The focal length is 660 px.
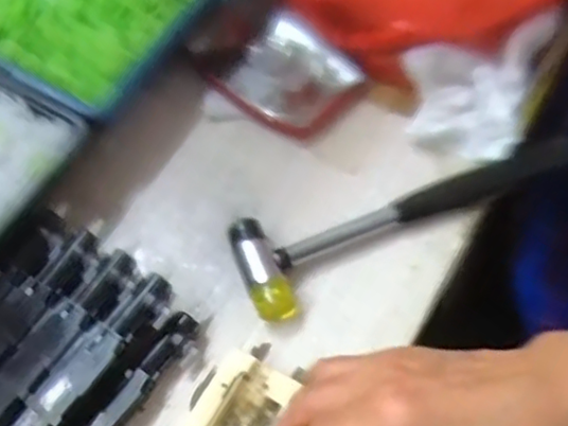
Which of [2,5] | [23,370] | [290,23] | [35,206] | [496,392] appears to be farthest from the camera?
[290,23]

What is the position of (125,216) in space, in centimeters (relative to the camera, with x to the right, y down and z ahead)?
(-10.4, 0.2, 44.3)

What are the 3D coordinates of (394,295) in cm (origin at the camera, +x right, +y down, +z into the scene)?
(6.8, 5.0, 40.2)

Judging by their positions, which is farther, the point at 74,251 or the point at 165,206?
the point at 165,206

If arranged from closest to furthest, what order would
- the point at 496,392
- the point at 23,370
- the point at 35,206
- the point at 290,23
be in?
the point at 496,392, the point at 23,370, the point at 35,206, the point at 290,23

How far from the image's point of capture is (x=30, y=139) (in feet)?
1.333

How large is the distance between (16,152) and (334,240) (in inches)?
7.79

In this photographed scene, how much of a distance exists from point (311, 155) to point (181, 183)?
9.0 centimetres

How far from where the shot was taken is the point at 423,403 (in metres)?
0.246

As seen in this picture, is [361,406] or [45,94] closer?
[361,406]

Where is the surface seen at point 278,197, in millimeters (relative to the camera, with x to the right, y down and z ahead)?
(-4, -10, 446)

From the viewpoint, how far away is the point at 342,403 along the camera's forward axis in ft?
0.877

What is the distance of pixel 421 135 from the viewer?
0.453 meters

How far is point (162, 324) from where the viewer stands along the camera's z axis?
1.222 ft

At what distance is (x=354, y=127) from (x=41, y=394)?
0.263m

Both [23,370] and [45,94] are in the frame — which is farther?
[45,94]

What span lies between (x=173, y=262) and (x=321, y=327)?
104 mm

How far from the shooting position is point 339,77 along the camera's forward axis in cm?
48.5

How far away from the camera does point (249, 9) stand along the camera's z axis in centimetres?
52.5

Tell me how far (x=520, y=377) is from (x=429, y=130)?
0.752ft

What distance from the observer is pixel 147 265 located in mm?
424

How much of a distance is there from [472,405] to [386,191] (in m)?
0.220

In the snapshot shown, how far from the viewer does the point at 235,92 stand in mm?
481
